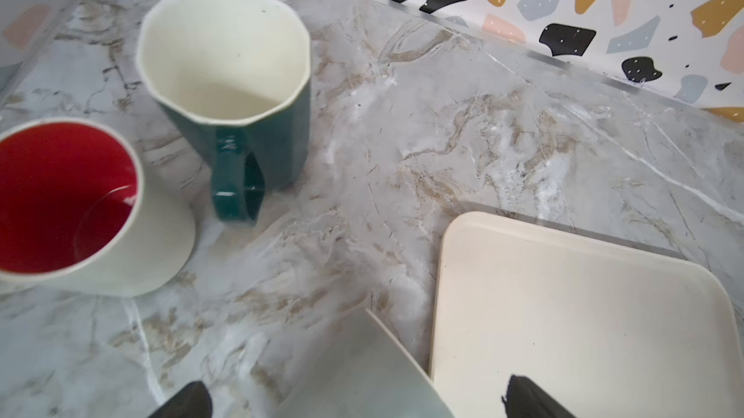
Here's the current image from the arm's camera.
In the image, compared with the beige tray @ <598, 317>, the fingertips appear lower.
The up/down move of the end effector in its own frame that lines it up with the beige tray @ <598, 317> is 0.091 meters down.
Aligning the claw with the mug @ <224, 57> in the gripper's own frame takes 0.084 meters to the left and 0.091 meters up.
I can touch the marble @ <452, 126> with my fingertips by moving 0.090 meters to the right, 0.037 meters up and 0.238 meters forward.
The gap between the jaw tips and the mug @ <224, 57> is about 0.192 meters.
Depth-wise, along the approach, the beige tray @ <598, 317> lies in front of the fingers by 0.131 meters.
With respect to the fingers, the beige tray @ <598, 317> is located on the right.
